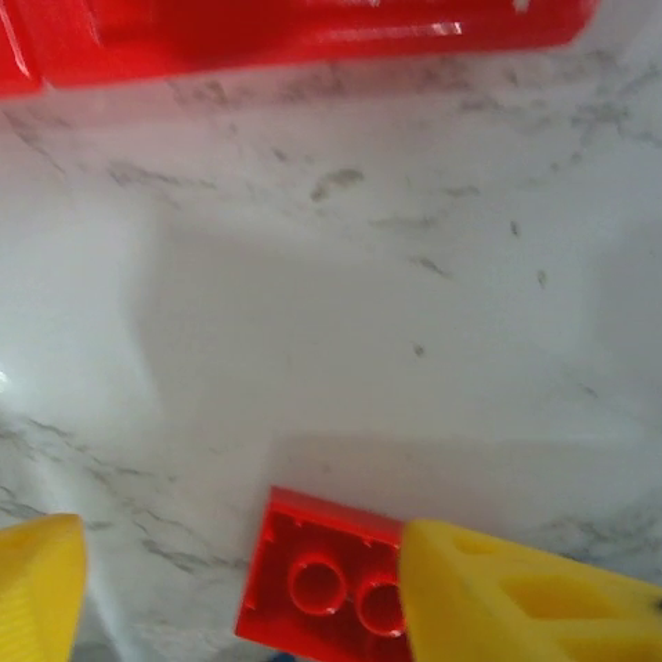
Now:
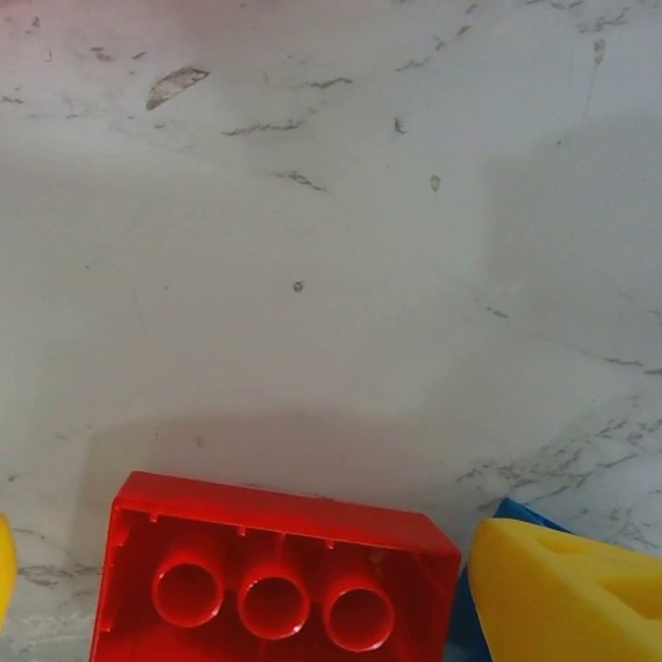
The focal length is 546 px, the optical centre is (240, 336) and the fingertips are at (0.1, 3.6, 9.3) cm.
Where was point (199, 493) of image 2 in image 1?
[327, 509]
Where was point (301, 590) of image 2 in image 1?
[400, 594]
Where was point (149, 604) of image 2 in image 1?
[286, 592]
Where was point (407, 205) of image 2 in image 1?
[516, 293]
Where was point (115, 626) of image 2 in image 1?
[255, 606]
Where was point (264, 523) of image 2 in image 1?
[385, 537]
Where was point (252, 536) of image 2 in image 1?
[374, 548]
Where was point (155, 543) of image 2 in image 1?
[293, 542]
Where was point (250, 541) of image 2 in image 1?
[372, 551]
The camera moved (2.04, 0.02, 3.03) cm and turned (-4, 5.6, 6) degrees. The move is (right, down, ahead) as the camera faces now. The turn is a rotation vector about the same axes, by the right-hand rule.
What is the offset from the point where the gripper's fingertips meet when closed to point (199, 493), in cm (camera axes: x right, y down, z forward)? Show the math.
In image 1: (327, 509)
Lens distortion: small
Without the rotation = (327, 509) rotated by (4, -5.6, -6) degrees = (287, 459)
Disparity in x = 287 - 199 = 88 px
Pixels from centre = 287 - 240 = 47 px
Depth = (focal length · move right - pixels from centre · move ahead) / disparity = (546 · 2.04 - 47 · 3.03) / 88 = (1113.84 - 142.41) / 88 = 971.43 / 88 = 11.0 cm
Right of the camera = (x - centre x) · depth / focal length = (199 - 240) · 11.0 / 546 = -0.8 cm
Down from the camera = (y - centre y) · depth / focal length = (493 - 336) · 11.0 / 546 = 3.2 cm
Offset = (right, down, depth) - fingertips = (-0.8, 3.2, 11.0) - (0.1, 3.6, 9.3) = (-0.9, -0.4, 1.7) cm
Between the fingers? no
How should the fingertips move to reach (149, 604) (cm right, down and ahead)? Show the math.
In image 1: (286, 592)
Lens distortion: small
Without the rotation = (286, 592) rotated by (4, -5.6, -6) degrees = (256, 542)
Disparity in x = 256 - 149 = 107 px
Pixels from centre = 256 - 240 = 16 px
Depth = (focal length · move right - pixels from centre · move ahead) / disparity = (546 · 2.04 - 16 · 3.03) / 107 = (1113.84 - 48.48) / 107 = 1065.36 / 107 = 10.0 cm
Right of the camera = (x - centre x) · depth / focal length = (149 - 240) · 10.0 / 546 = -1.7 cm
Down from the camera = (y - centre y) · depth / focal length = (604 - 336) · 10.0 / 546 = 4.9 cm
Offset = (right, down, depth) - fingertips = (-1.7, 4.9, 10.0) - (0.1, 3.6, 9.3) = (-1.8, 1.3, 0.7) cm
Between the fingers? maybe
